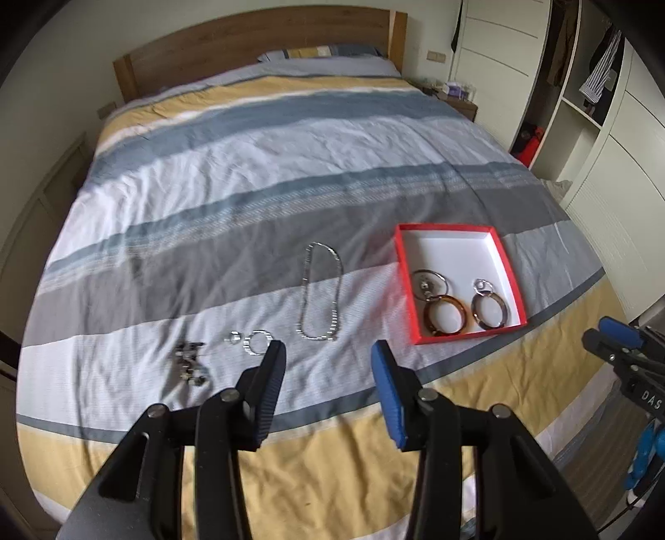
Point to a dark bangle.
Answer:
[504, 310]

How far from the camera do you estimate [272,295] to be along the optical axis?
0.384 meters

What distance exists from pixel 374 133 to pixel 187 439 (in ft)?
2.622

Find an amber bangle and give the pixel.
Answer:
(462, 310)

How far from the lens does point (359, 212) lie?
480 mm

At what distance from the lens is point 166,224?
1.545 feet

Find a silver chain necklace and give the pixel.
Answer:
[321,287]

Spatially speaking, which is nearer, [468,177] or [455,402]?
[455,402]

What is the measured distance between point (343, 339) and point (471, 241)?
318mm

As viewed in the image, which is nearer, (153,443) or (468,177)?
(153,443)

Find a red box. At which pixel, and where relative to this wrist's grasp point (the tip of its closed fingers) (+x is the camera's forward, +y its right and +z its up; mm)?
(506,267), offset (253, 322, 57)

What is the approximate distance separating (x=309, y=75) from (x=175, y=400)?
1.393 metres

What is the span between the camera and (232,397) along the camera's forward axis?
0.248 feet

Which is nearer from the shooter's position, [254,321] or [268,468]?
[268,468]

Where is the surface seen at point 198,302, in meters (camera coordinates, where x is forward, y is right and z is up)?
(0.377, -0.212, -0.036)

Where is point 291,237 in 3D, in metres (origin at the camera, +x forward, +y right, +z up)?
(0.444, -0.066, 0.074)

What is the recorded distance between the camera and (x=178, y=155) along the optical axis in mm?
641

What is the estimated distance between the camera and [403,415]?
7.4 cm

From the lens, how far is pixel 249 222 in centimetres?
46.6

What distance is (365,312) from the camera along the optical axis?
0.373 m

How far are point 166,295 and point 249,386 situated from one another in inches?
15.31

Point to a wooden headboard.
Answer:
(256, 50)
